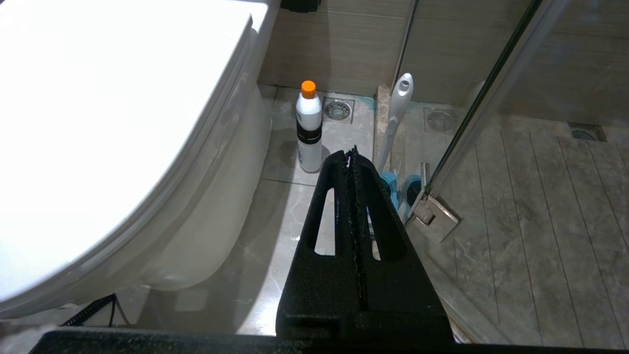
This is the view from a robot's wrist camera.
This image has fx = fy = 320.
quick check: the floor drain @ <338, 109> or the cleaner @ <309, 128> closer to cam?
The cleaner
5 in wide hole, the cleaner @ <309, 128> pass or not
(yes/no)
Yes
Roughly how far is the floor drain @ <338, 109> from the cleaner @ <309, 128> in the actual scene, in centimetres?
31.6 cm
